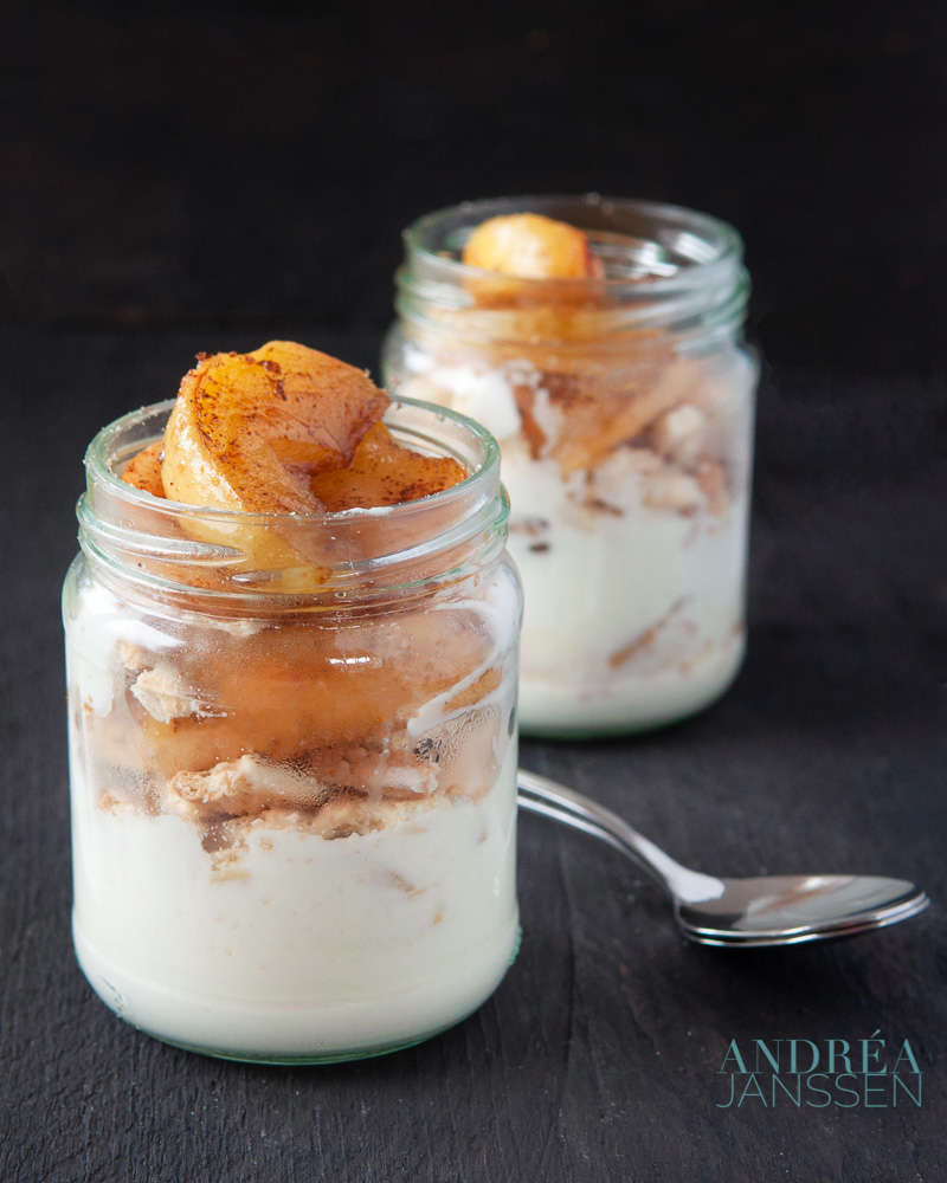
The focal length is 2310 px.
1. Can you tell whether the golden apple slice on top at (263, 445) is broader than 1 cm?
yes
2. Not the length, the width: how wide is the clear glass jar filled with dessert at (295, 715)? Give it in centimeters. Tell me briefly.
The width of the clear glass jar filled with dessert at (295, 715) is 6.5 cm.
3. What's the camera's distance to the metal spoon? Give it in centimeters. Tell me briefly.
In camera coordinates, the metal spoon has a depth of 39.0 cm.
